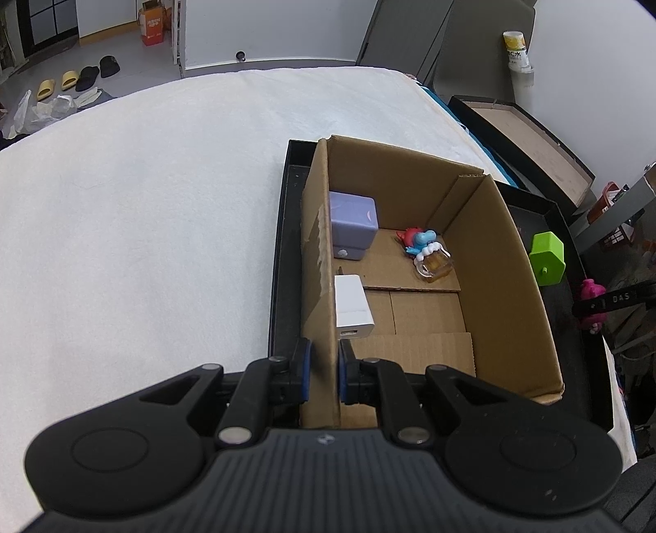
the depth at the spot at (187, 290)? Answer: From the lens, the spot at (187, 290) is about 0.24 metres away.
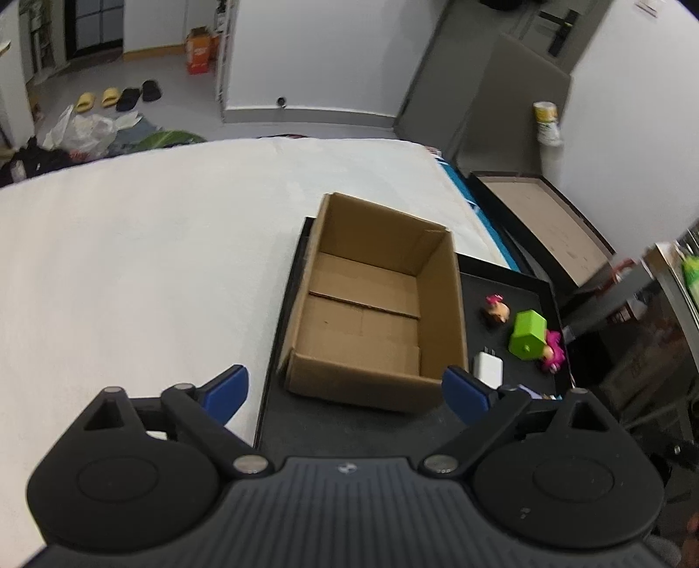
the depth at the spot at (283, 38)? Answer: From the lens, the spot at (283, 38) is about 1.07 metres away.
